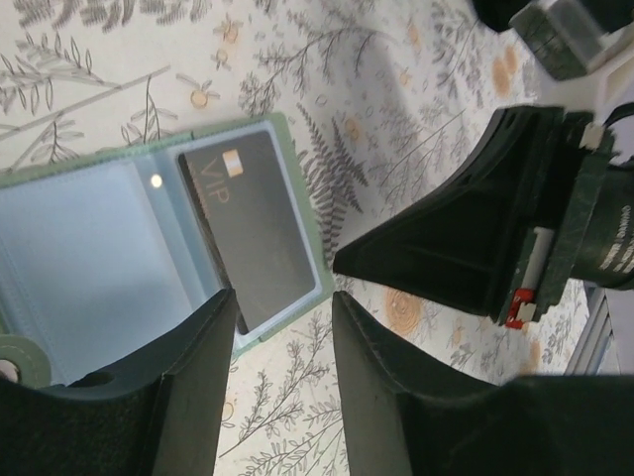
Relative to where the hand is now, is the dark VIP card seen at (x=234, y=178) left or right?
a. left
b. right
a
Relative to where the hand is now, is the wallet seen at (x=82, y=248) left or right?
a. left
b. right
a
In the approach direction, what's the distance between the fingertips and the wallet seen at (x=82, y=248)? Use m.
0.016 metres
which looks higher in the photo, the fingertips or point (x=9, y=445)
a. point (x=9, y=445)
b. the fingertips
b
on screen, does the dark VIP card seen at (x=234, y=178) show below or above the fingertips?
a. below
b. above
b
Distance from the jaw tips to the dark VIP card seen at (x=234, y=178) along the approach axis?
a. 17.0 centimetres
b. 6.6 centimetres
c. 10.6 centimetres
b
